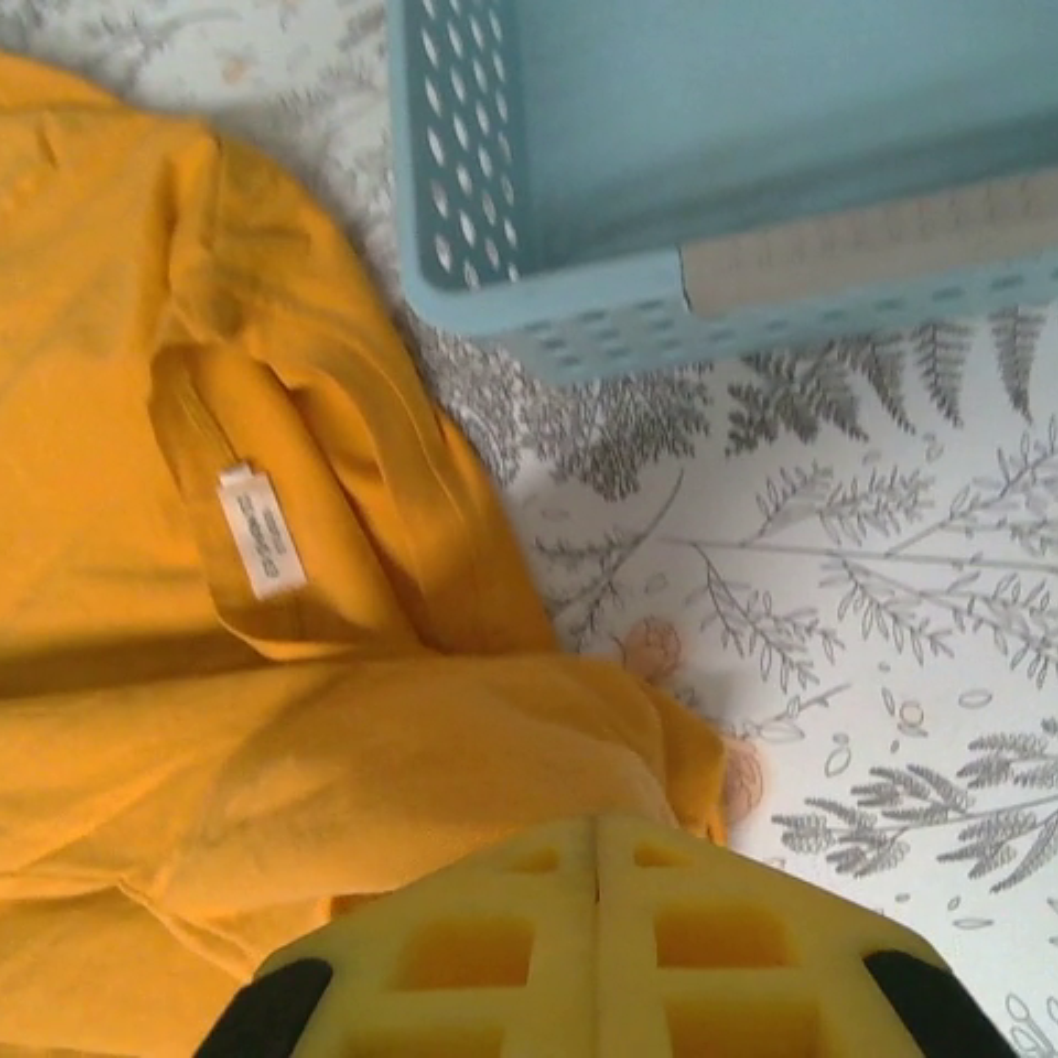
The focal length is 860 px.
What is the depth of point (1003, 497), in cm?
23.3
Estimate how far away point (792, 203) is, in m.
0.26
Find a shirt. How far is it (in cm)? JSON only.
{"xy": [95, 439], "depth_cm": 29.7}
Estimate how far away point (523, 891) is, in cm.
7.4
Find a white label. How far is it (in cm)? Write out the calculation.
Location: (263, 534)
Opposite edges: (237, 468), (282, 592)
Apparent size = sqrt((282 - 237)^2 + (592 - 468)^2) = 132 px
True size: about 4.4 cm
Distance from the camera = focal length * true size / apparent size = 860 * 4.4 / 132 = 28.7 cm
